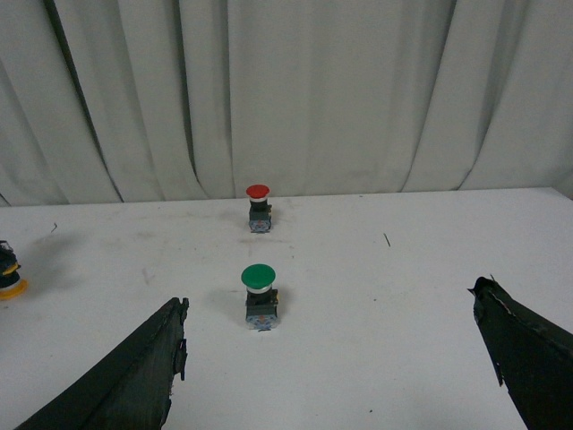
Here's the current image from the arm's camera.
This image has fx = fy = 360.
Tell me the distance between the camera and the green button at <257, 277>. In millimeters, please.

404 mm

How far do I need to slide sideways to line up with the green button at <257, 277> in millimeters?

left by 42 mm

